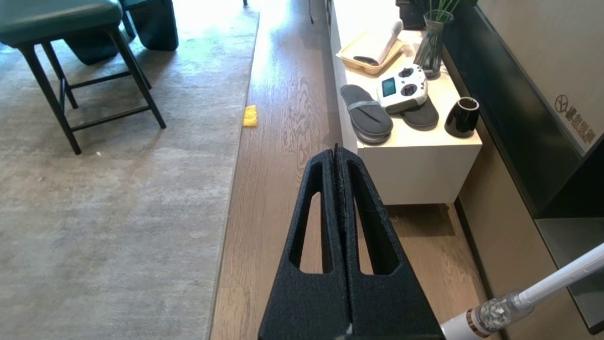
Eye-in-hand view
Input: How far does the camera sit from point (145, 252)? Reply in plain English.
Output: That's 1.28 m.
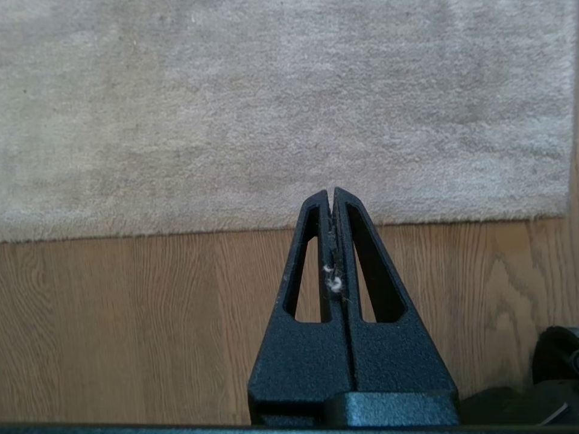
Input: How far does the camera sit from point (552, 214)? Reply in plain English.
Output: That's 0.51 m.
